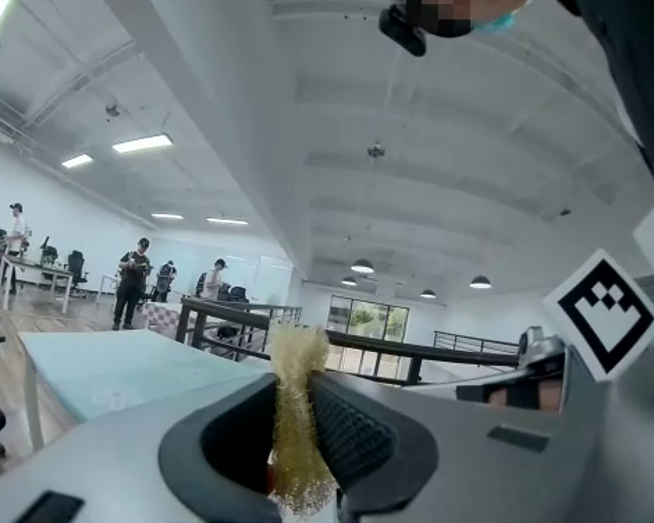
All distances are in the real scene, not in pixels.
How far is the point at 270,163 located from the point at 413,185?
2.659 m

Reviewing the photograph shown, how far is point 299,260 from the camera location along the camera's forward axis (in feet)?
15.896

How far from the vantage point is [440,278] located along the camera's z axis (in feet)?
20.990

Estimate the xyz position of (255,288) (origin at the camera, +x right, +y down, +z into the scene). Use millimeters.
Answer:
(-1740, 660, 4866)

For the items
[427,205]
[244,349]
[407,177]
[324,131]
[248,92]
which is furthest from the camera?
[427,205]

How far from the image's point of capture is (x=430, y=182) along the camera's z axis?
3471mm

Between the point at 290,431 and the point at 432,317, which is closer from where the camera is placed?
the point at 290,431

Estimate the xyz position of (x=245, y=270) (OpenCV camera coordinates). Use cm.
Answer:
(-202.1, 21.5, 494.5)

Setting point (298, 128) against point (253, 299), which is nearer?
point (298, 128)

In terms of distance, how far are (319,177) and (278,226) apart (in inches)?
60.86

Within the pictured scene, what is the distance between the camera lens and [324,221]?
5.301m

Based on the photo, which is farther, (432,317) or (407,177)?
(432,317)

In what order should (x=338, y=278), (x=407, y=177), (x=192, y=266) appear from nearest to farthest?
(x=407, y=177), (x=192, y=266), (x=338, y=278)

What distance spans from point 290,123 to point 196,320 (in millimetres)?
2497

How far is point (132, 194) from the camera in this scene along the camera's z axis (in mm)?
4065

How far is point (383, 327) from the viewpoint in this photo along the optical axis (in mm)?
5927

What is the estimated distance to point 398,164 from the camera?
3233 millimetres

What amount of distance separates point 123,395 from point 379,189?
4.256 m

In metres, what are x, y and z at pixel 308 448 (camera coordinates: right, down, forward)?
(-0.006, 0.092, 0.081)

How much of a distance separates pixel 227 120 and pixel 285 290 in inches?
165.60

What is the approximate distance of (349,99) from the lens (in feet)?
7.129

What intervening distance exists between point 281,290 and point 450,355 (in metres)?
4.292

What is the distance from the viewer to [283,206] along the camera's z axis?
110.41 inches
